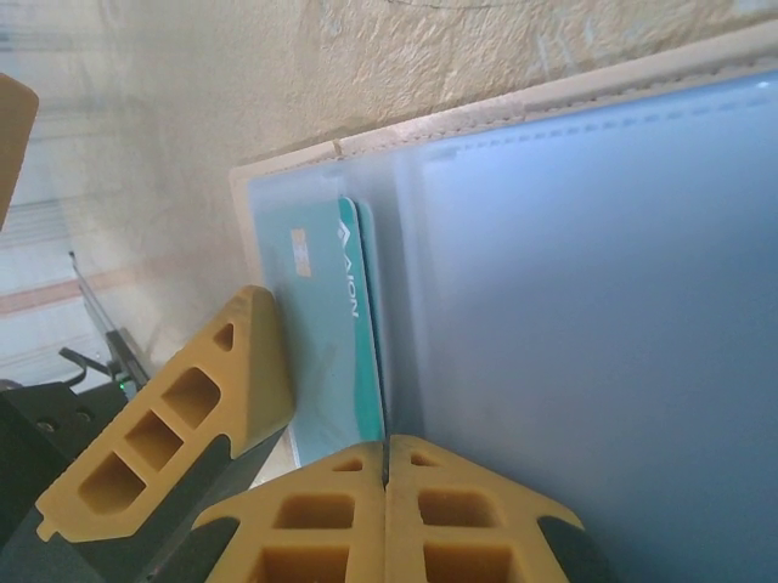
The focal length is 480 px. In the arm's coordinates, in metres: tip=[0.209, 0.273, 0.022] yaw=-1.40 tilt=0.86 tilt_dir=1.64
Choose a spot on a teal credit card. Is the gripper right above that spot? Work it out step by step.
Teal credit card: pixel (311, 254)
Spot straight below the gripper: (431, 435)
Gap right in the picture ≈ -0.037 m
Gap up in the picture ≈ 0.032 m
Picture right, in the arm's axes = (cos(yaw), sin(yaw)) = (cos(-1.40), sin(-1.40)) = (0.170, -0.985)
Picture up, in the arm's axes = (-sin(yaw), cos(yaw)) = (0.985, 0.170)
Move = gap right × picture right + gap up × picture up = -0.037 × (0.170, -0.985) + 0.032 × (0.985, 0.170) = (0.025, 0.042) m
Target = tip + move = (0.209, 0.273) + (0.025, 0.042) = (0.234, 0.315) m
Length of the move = √(0.025² + 0.042²) = 0.049 m
Lined up (within 0.02 m)? 0.049 ≥ 0.02, so no
